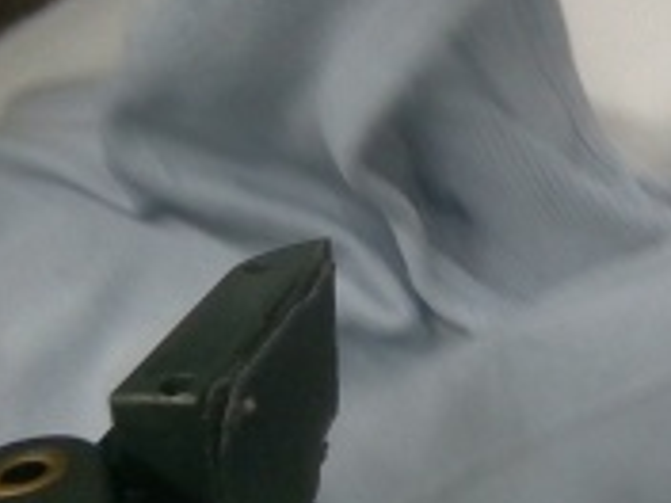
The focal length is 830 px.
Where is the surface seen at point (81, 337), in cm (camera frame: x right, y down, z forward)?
(-6.9, 2.4, 25.3)

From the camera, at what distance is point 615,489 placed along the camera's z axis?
19.0 cm

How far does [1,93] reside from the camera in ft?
1.17

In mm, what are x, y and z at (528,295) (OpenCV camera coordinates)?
(54, 12, 226)

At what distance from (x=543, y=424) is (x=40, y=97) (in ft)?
0.79

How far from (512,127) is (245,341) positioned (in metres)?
0.16

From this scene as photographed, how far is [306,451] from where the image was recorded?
9.0cm

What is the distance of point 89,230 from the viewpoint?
27.7 cm

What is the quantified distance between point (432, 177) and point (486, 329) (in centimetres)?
4.5

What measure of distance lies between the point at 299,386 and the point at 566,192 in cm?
15.2

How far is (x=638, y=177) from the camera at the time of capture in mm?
224

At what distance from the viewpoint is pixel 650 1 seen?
30.8 centimetres

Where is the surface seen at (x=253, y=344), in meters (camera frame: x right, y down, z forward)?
(-0.007, 0.009, 0.080)

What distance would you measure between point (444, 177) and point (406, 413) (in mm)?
65

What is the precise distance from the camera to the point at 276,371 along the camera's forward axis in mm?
82

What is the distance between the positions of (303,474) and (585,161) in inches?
6.29

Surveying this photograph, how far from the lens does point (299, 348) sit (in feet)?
0.29

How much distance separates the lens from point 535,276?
0.745 feet
